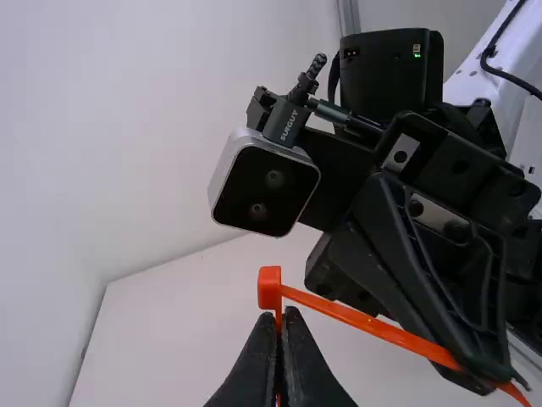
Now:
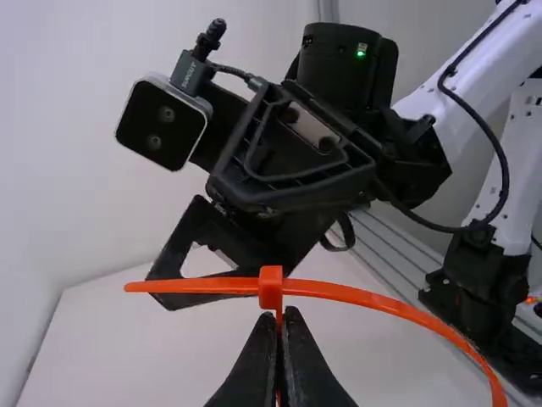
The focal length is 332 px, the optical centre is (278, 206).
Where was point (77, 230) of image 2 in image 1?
[116, 229]
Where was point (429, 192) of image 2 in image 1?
moved
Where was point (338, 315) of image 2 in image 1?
hidden
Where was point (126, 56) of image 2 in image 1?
[154, 62]
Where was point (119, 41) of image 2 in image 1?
[147, 49]
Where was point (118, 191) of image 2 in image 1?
[152, 190]
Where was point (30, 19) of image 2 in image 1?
[69, 35]
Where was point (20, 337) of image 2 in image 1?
[73, 327]
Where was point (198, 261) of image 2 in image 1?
[230, 255]
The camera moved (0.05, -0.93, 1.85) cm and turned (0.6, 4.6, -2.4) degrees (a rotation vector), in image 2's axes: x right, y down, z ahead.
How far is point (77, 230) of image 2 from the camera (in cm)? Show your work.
Same point in image 1: (116, 229)
Lens distortion: small
With the camera's turn undone = (116, 229) rotated by (-0.6, -4.6, 2.4) degrees = (81, 226)
Parallax in x = 81 − 77 = 4 px, too small to triangulate
Depth by eye ≈ 79.8 cm
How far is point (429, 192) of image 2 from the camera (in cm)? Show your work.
Same point in image 1: it moved, so can't triangulate
Depth by eye ≈ 26.8 cm
